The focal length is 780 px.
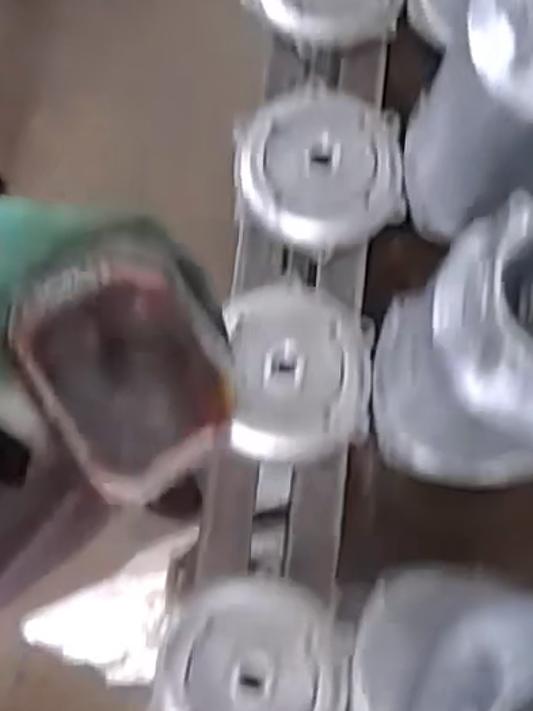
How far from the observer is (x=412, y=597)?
0.50 meters

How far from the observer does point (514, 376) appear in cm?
38.8

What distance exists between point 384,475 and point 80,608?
64.4 cm

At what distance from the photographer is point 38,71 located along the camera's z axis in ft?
5.68

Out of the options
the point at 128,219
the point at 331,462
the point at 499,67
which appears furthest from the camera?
the point at 331,462

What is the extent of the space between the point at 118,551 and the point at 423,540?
2.820ft

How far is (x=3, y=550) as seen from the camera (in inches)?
21.42

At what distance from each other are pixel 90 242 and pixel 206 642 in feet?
0.99

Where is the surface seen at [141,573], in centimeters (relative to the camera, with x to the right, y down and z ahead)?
(-16.9, 29.6, 103.7)

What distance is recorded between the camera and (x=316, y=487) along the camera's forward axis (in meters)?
0.56

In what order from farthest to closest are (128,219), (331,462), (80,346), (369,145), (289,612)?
(369,145) → (331,462) → (289,612) → (80,346) → (128,219)

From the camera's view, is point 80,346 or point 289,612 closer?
point 80,346

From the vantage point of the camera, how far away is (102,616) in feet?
3.44

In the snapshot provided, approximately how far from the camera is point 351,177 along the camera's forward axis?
606 millimetres

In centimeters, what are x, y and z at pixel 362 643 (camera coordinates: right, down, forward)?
(6.1, 18.2, 48.5)

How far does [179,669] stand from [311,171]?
372 millimetres

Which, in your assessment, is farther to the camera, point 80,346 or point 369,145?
point 369,145

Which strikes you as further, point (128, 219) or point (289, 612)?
point (289, 612)

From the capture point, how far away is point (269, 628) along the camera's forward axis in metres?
0.50

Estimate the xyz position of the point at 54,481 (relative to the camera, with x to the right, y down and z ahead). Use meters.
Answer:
(-0.161, 0.096, 0.585)

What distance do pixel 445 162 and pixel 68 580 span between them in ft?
3.17

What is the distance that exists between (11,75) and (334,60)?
129.4 centimetres

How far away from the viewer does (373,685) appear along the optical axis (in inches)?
18.73
